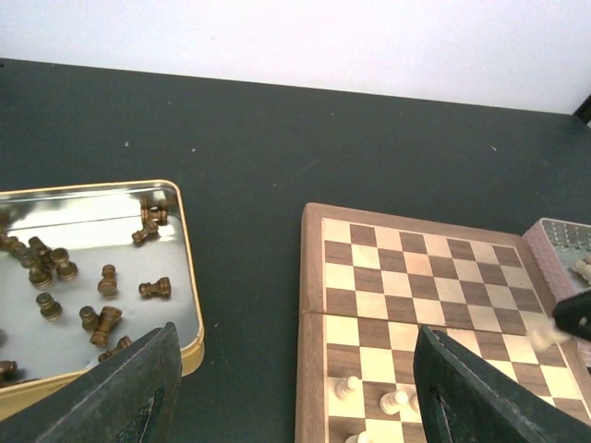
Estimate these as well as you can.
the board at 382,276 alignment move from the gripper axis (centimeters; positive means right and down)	[+9, +14]
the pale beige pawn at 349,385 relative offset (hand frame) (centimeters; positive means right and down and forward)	[+4, +16, +12]
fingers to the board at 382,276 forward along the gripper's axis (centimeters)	25
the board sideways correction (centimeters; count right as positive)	+9
